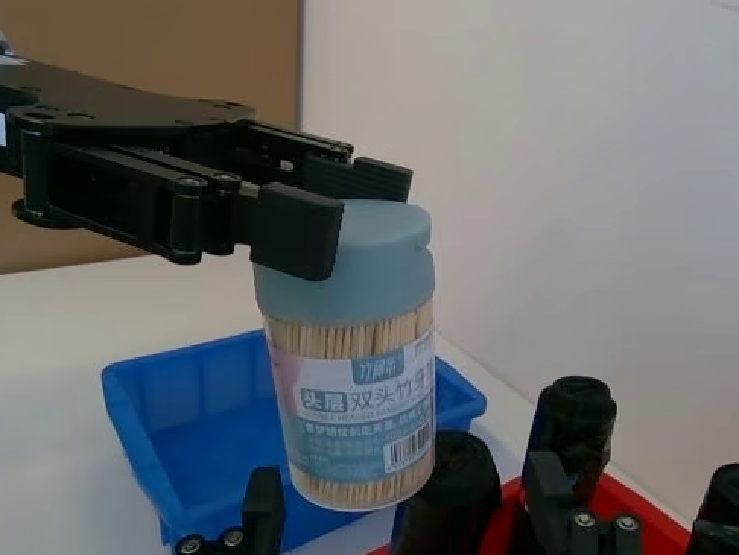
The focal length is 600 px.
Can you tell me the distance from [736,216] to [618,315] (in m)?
0.122

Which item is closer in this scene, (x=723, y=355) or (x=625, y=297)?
(x=723, y=355)

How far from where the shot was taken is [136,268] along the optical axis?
2.550 feet

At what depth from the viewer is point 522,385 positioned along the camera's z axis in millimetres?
578

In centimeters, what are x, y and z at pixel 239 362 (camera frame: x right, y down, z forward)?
(-10.9, 7.2, 50.6)

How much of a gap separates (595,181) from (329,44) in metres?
0.429

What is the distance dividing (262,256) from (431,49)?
519 mm

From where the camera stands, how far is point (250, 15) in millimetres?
763

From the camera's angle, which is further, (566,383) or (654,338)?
(654,338)

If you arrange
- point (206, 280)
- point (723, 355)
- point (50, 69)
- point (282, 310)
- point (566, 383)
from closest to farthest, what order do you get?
1. point (282, 310)
2. point (50, 69)
3. point (566, 383)
4. point (723, 355)
5. point (206, 280)

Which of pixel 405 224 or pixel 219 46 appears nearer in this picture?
pixel 405 224

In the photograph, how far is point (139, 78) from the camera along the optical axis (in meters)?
0.732

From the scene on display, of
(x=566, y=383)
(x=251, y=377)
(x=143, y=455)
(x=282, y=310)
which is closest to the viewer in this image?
(x=282, y=310)

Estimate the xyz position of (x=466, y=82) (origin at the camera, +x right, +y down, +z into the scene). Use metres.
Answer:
(0.092, -0.184, 0.566)

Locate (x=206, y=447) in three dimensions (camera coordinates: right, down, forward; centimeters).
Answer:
(-13.1, 13.7, 48.1)

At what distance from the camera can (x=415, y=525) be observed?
0.810ft

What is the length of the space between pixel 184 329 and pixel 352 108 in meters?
0.331

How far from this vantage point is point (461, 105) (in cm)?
57.8

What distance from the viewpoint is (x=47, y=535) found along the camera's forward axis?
399 mm

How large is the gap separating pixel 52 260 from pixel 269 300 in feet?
2.362

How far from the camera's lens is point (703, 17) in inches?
14.76

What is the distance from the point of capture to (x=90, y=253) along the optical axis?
31.09 inches

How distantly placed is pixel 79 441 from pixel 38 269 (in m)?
0.369
